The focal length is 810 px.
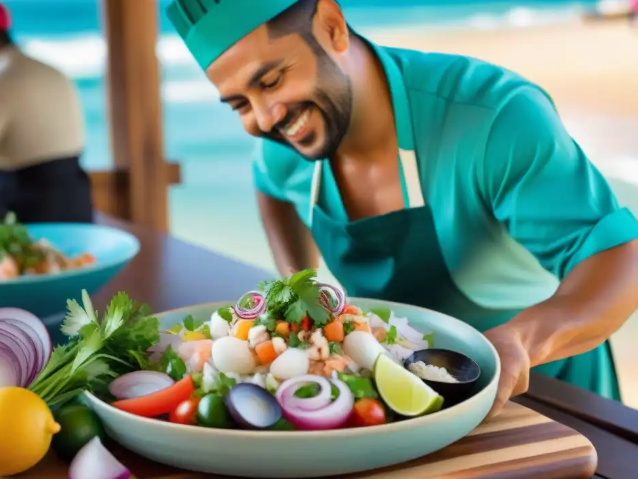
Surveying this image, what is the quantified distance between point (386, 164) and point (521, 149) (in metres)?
0.33

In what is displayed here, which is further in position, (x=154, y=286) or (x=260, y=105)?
(x=154, y=286)

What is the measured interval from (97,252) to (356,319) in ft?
3.49

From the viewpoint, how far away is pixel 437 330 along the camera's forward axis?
110 cm

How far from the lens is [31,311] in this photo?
57.7 inches

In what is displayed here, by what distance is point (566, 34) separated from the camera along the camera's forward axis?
12.9m

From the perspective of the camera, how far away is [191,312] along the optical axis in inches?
45.9

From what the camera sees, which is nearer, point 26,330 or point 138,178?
point 26,330

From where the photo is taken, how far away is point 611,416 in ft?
3.47

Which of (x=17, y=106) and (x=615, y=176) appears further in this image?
(x=615, y=176)

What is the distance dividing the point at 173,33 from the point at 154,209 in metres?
12.6

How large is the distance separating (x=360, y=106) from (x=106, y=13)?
7.40ft

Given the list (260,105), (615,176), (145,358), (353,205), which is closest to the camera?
(145,358)

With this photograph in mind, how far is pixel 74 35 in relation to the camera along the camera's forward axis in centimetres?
1463

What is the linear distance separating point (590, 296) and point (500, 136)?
11.9 inches

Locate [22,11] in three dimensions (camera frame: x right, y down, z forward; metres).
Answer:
(-5.27, -4.06, 14.52)

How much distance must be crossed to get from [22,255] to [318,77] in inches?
27.5

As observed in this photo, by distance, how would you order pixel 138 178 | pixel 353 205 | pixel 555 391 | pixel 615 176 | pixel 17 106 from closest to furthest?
pixel 555 391 < pixel 353 205 < pixel 17 106 < pixel 138 178 < pixel 615 176

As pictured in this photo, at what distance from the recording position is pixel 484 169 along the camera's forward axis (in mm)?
1365

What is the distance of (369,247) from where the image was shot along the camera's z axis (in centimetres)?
159

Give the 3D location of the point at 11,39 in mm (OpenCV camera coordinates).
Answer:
(-1048, -682, 2779)

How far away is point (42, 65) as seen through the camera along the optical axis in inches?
107

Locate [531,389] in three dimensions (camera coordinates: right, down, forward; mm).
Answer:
(303, 214, 1151)
